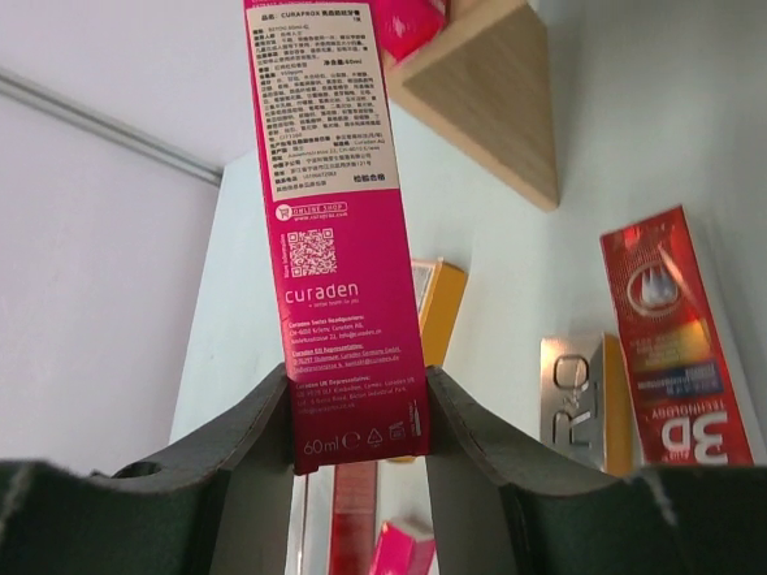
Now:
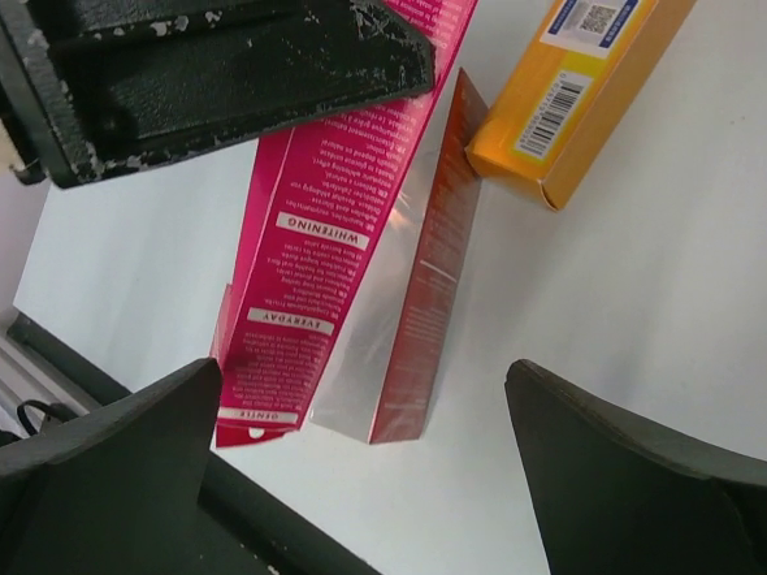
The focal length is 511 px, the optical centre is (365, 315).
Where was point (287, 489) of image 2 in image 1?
out of view
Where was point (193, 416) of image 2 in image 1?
on the gripper
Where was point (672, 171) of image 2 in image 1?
hidden
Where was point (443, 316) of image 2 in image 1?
[367, 534]
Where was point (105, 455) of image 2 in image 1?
on the gripper
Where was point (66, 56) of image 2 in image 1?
moved
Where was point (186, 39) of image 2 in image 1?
moved
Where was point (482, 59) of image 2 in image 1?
hidden
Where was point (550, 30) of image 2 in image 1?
hidden
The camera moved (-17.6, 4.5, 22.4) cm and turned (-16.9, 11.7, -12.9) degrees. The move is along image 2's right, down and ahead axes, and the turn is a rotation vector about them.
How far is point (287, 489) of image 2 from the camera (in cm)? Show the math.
In image 1: out of view, so can't triangulate
Estimated depth ≈ 34.0 cm
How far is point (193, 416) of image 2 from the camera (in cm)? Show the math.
In image 1: it moves with the camera, so can't triangulate
Estimated depth ≈ 12.9 cm
